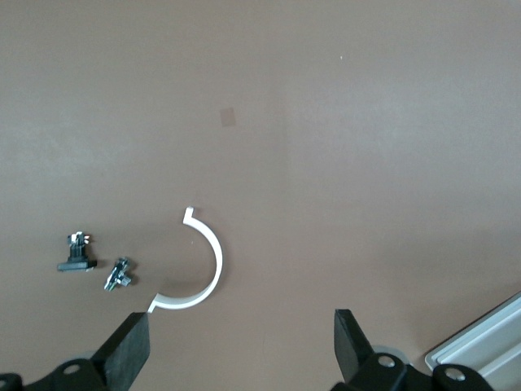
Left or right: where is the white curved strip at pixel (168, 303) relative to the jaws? The answer is left.
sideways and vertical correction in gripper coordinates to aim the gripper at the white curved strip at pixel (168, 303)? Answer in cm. Go 15.3 cm left and 15.0 cm down.
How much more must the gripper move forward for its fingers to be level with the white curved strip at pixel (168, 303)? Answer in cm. Roughly 36.6 cm.
